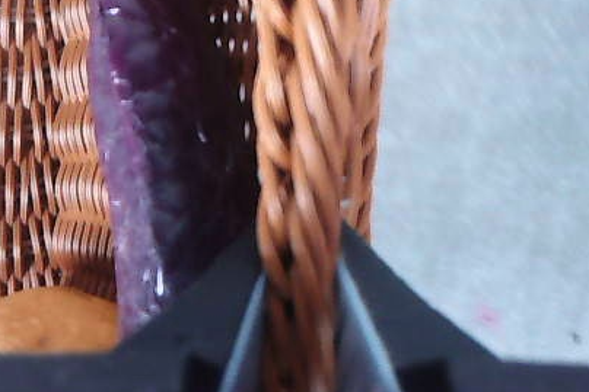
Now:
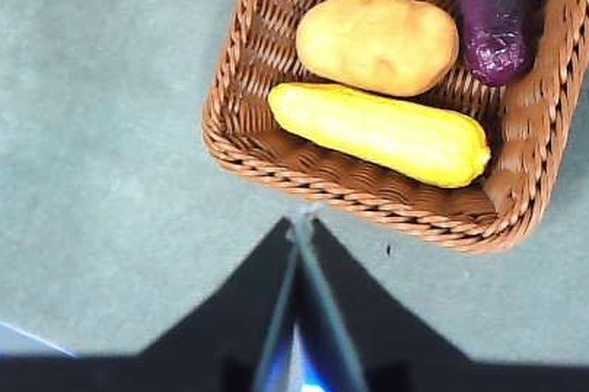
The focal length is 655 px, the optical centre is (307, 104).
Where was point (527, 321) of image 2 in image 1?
out of view
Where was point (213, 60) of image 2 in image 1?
hidden
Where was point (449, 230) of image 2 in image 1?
out of view
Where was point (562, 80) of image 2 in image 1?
hidden
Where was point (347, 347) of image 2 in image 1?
on the gripper
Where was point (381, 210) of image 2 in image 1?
out of view
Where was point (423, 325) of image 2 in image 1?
on the gripper
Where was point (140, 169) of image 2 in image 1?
out of view
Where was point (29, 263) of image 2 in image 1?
out of view
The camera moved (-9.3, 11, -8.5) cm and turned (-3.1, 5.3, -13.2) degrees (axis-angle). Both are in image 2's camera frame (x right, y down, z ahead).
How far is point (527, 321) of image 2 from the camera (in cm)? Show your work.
In image 1: out of view, so can't triangulate
Depth by eye ≈ 36.7 cm
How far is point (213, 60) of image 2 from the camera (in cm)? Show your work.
In image 1: hidden, so can't triangulate
Depth by eye ≈ 45.0 cm
